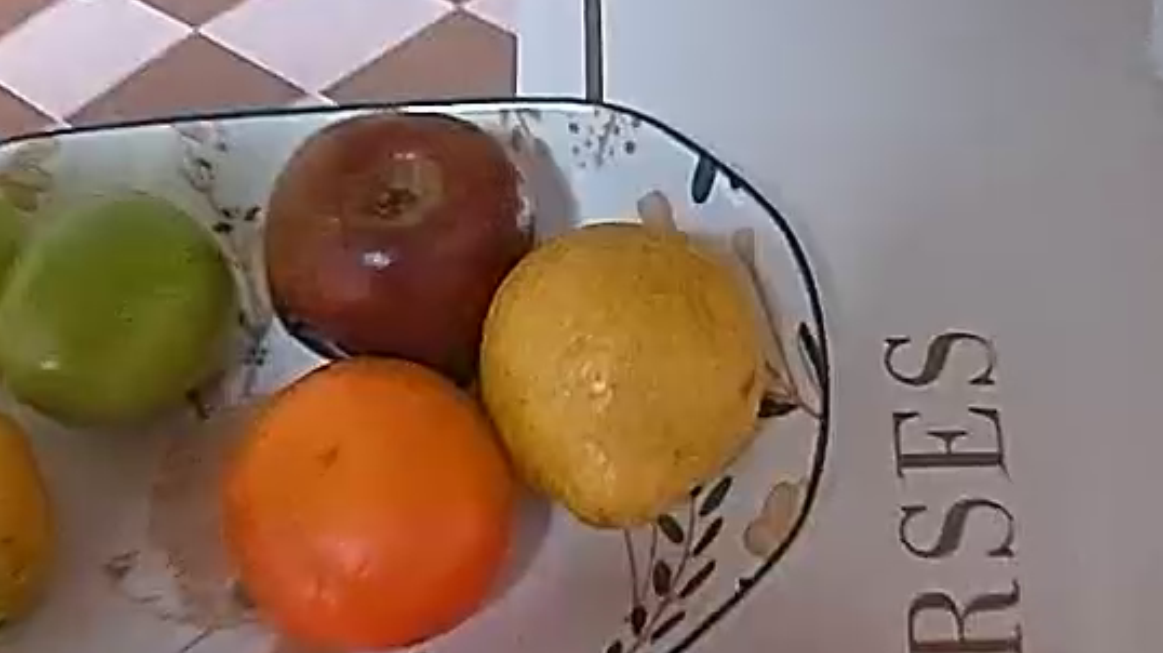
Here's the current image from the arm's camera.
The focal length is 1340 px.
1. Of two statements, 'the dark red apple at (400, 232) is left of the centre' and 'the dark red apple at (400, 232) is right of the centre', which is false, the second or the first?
the second
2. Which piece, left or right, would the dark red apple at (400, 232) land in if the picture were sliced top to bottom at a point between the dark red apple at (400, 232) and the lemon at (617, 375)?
left
